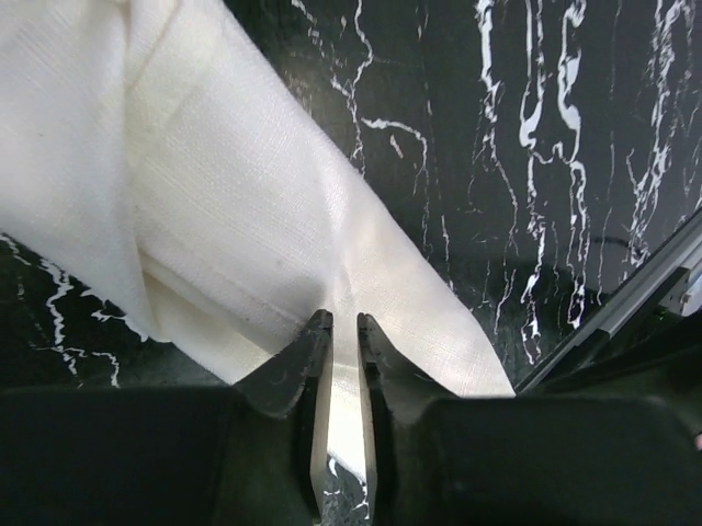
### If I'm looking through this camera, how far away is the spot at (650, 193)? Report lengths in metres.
approximately 0.37 m

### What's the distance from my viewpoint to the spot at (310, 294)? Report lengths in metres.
approximately 0.15 m

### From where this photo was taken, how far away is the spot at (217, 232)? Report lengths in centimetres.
approximately 12 cm

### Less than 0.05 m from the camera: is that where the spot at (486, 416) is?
yes

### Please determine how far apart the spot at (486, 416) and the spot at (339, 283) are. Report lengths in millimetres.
approximately 121 mm

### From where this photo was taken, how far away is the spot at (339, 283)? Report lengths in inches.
approximately 6 in

